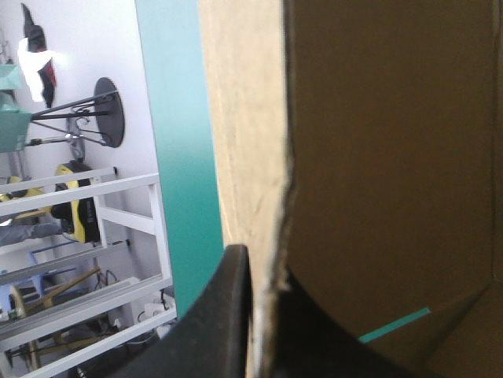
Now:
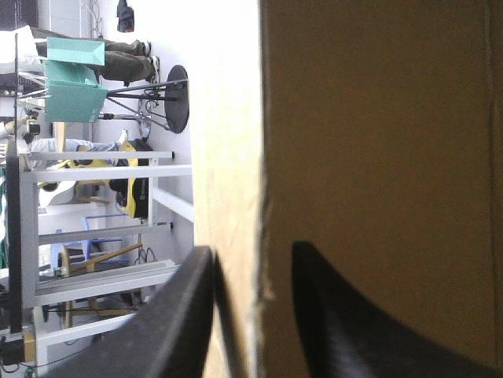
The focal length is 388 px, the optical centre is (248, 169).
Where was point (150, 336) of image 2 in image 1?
on the gripper
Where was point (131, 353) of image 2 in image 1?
on the gripper
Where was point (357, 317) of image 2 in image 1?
on the gripper
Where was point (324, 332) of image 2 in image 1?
on the gripper
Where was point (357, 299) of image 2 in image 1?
on the gripper
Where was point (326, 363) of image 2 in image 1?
on the gripper
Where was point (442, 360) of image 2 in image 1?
on the gripper
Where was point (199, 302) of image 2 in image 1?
on the gripper
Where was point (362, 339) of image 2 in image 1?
on the gripper
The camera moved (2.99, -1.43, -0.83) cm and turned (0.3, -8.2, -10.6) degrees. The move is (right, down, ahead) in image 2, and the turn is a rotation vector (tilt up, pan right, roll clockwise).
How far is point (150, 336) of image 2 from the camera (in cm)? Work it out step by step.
In image 1: it moves with the camera, so can't triangulate
Estimated depth ~ 7.1 cm
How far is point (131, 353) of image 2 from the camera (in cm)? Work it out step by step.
In image 1: it moves with the camera, so can't triangulate
Estimated depth ~ 6.5 cm
